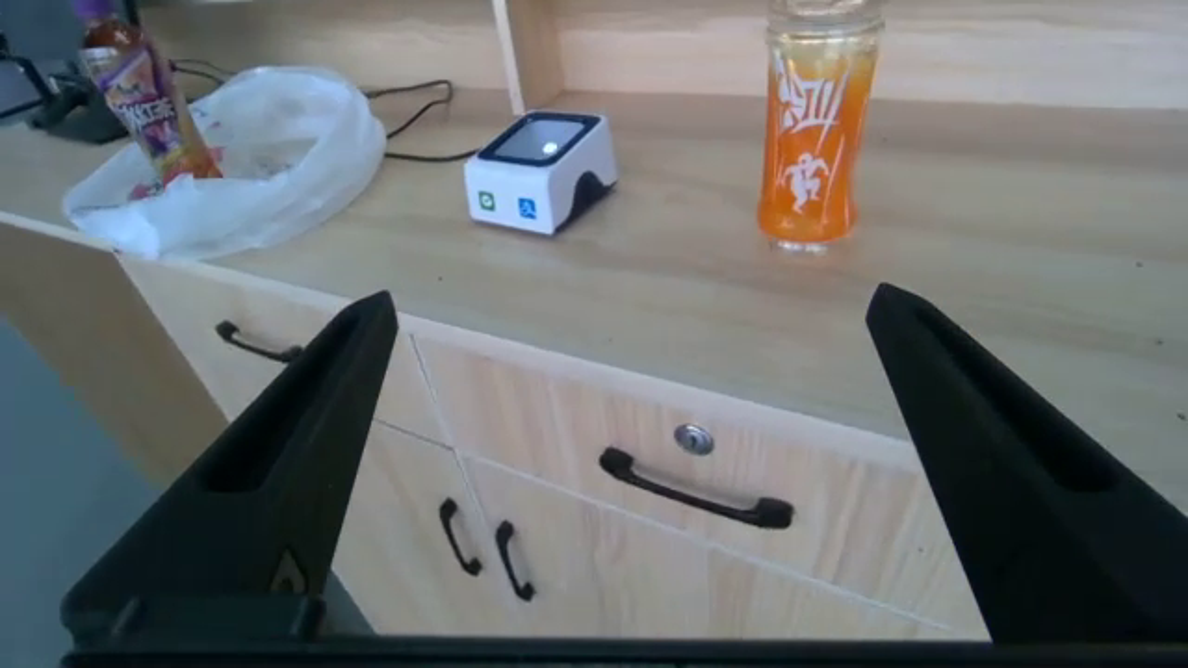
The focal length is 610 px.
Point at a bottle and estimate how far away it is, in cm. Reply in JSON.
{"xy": [823, 30], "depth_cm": 33.8}
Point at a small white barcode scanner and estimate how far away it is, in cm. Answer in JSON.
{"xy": [542, 173], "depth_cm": 47.3}
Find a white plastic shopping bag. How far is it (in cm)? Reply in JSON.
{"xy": [290, 128], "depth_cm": 73.7}
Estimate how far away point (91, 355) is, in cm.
128.4
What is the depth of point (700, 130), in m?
0.642
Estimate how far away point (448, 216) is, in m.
0.562
